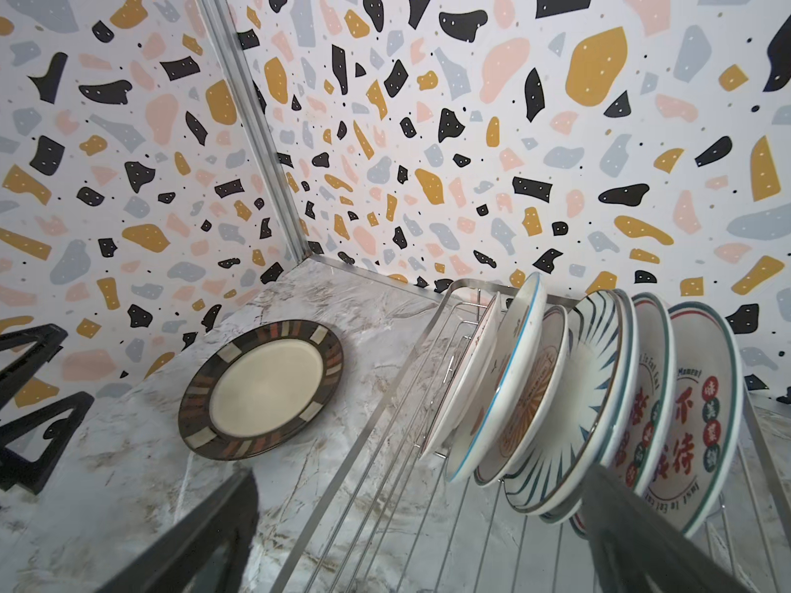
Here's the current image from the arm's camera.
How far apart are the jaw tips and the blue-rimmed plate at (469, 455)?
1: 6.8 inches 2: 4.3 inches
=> 1
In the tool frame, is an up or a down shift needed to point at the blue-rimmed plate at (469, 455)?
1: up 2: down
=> 2
